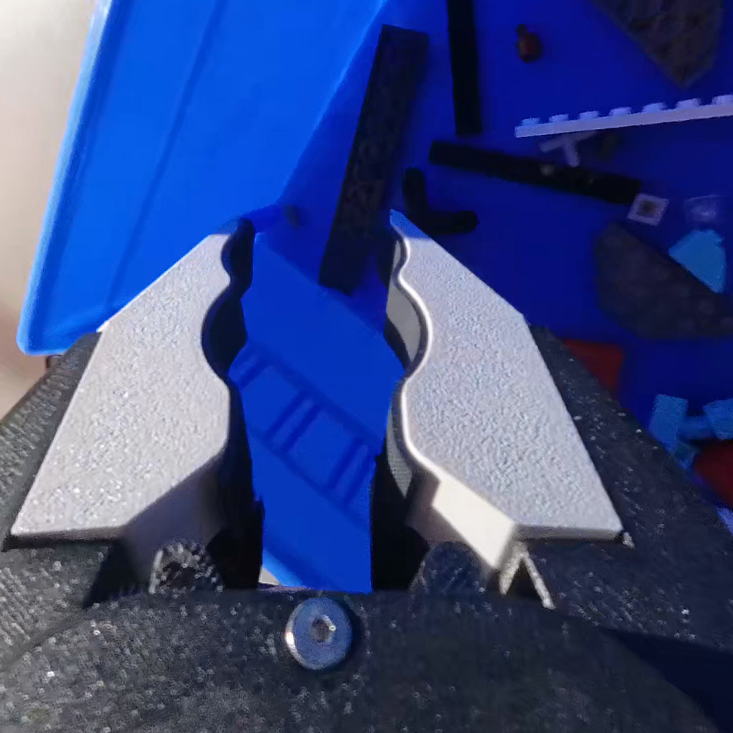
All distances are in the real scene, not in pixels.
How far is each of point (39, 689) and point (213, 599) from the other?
0.02 metres

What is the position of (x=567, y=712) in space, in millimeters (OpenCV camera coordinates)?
(17, 29, 53)

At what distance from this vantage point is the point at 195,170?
140 mm

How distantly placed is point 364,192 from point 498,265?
5.4 centimetres

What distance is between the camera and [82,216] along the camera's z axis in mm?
117

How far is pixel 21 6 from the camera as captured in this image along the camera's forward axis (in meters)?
0.20

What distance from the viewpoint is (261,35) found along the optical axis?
0.392ft

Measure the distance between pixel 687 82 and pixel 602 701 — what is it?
15.1 centimetres

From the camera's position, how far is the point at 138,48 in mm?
93

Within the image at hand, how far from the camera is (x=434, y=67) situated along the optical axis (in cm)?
15.9

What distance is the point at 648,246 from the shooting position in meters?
0.16

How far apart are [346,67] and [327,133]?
24 mm

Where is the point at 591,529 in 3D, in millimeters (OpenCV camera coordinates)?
(26, 18, 70)

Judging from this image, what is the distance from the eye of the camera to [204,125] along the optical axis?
129 millimetres

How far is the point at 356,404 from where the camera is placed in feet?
0.61

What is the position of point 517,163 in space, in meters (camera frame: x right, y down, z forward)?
(0.048, -0.066, 0.163)
